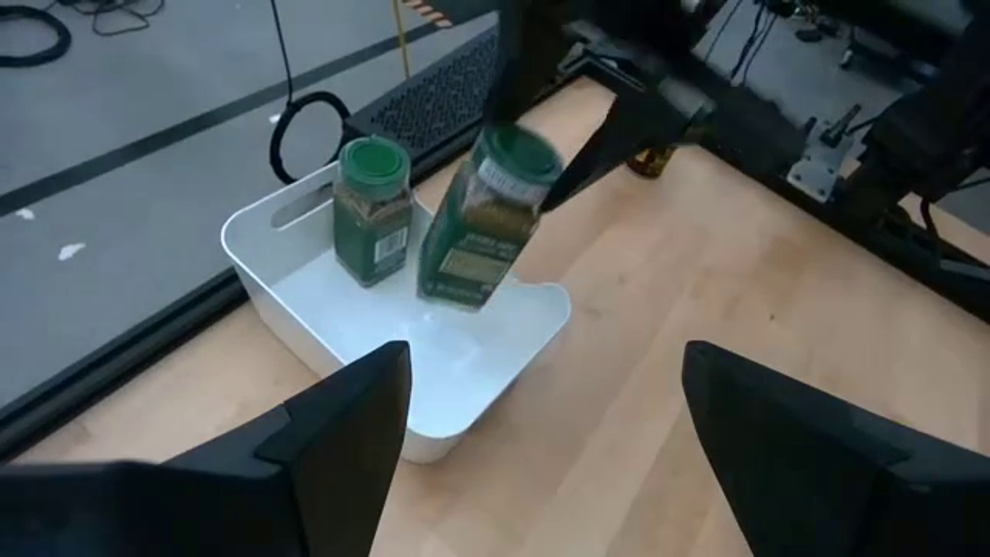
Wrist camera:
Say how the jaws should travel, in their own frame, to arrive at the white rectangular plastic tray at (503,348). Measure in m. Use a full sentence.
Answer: Move the gripper 0.008 meters to the left, 0.123 meters down and 0.249 meters forward.
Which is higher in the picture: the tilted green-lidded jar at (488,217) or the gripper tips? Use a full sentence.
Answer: The tilted green-lidded jar at (488,217) is higher in the picture.
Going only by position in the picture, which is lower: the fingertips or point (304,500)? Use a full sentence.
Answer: In the picture, point (304,500) appears lower than the fingertips.
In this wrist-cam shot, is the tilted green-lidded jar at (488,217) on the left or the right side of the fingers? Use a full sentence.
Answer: From the hand's current position, the tilted green-lidded jar at (488,217) is to the left.
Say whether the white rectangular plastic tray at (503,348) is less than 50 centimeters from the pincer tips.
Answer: yes
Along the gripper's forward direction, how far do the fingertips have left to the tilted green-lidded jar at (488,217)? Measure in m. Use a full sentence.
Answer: The forward offset of the tilted green-lidded jar at (488,217) from the gripper's fingertips along the tool axis is 0.145 meters.
